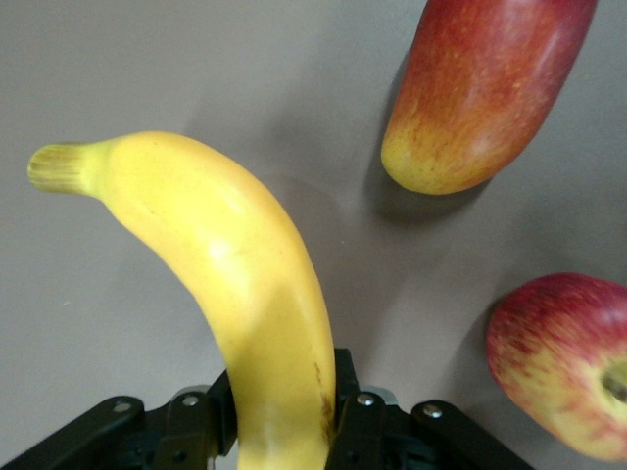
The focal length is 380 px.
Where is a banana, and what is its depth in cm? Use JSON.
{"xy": [217, 225], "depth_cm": 10.3}
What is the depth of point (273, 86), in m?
0.20
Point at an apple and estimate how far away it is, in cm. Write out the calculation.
Pixel: (491, 63)
Endpoints: (408, 63), (548, 110)
Size in pixels = sqrt((548 - 408)**2 + (110 - 63)**2) = 148 px
Physical size ~ 6.0 cm
Distance = focal length * physical size / size in pixels = 380 * 6.0 / 148 = 15.4 cm
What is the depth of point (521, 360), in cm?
15.4
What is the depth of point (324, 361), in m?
0.11
